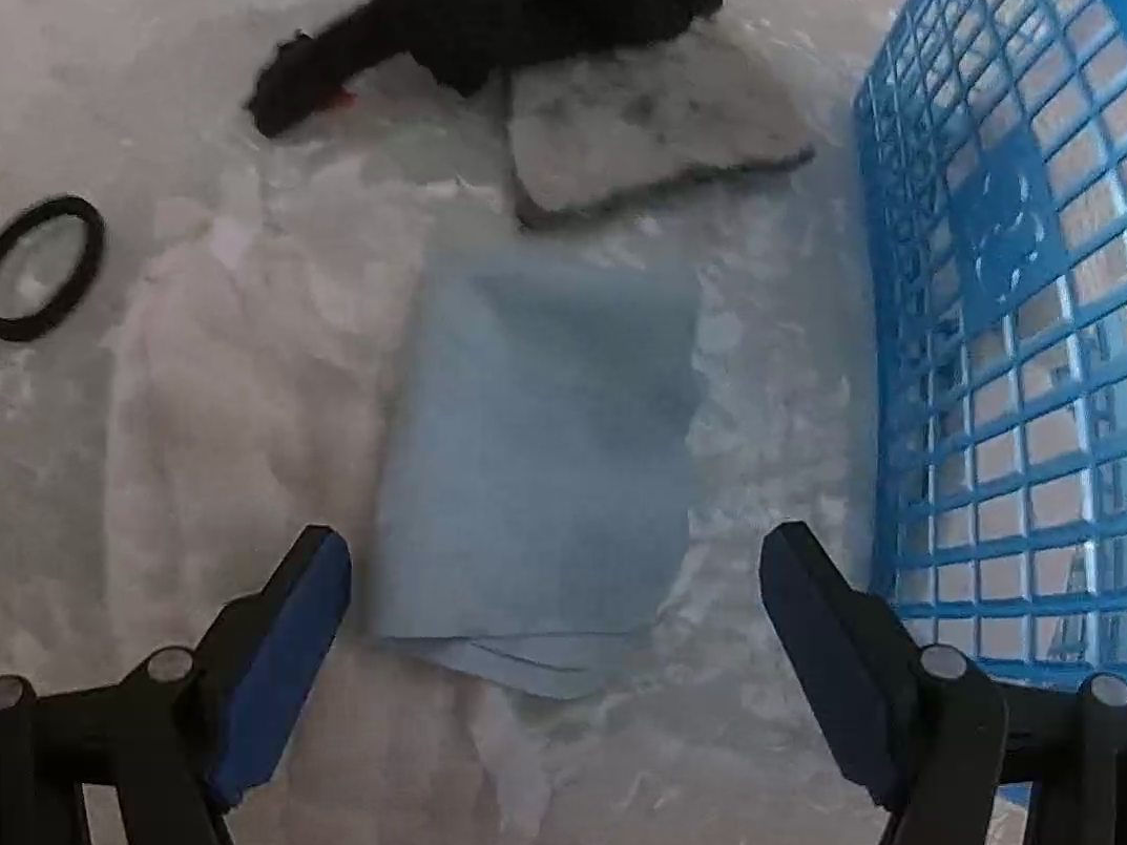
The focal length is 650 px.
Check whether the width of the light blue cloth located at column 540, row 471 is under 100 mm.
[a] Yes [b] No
[a]
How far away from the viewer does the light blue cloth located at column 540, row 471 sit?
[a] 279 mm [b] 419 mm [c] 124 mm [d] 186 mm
[c]
